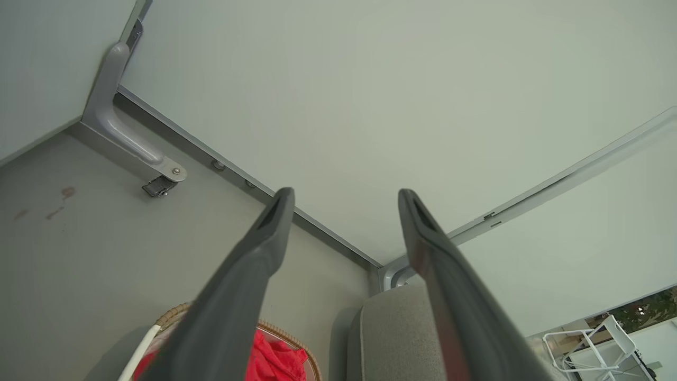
[request] how far away is the surface at x=62, y=262 from the surface at x=154, y=88
[reply] ~37.9 centimeters.
[request] Which is at a greater distance from the camera, the surface at x=135, y=14 or the surface at x=154, y=88?
[reply] The surface at x=154, y=88.
[request] Which sits closer to the camera, the surface at x=226, y=273 or the surface at x=362, y=265, in this frame?
[reply] The surface at x=226, y=273.
[request] The surface at x=549, y=81 or the surface at x=62, y=262, farther from camera?
[reply] The surface at x=549, y=81.
